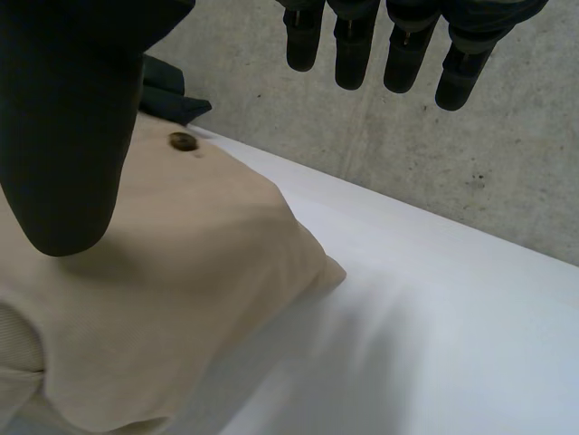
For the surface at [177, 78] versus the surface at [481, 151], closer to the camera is the surface at [481, 151].
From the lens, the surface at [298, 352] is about 9.4 inches away.
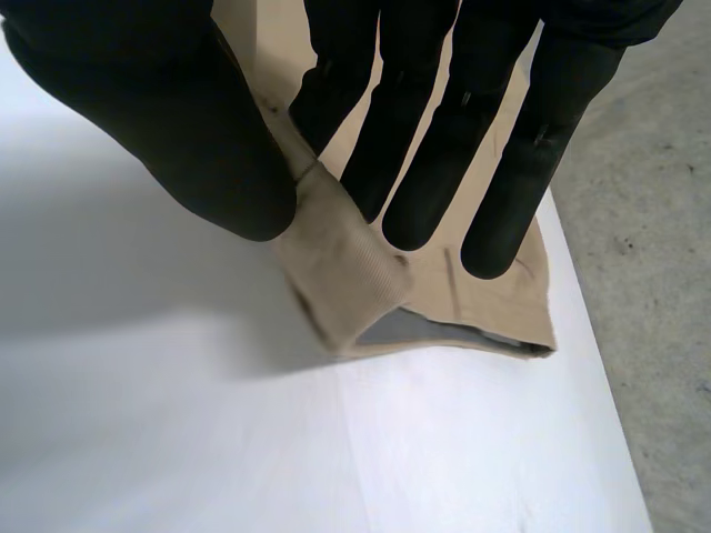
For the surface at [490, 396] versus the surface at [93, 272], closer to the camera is the surface at [93, 272].
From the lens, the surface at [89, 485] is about 5.3 inches away.
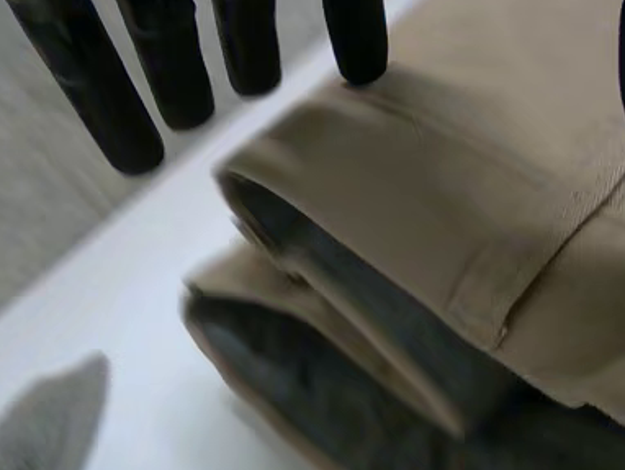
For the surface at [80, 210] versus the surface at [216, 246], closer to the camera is the surface at [216, 246].
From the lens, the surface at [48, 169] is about 22.1 inches away.
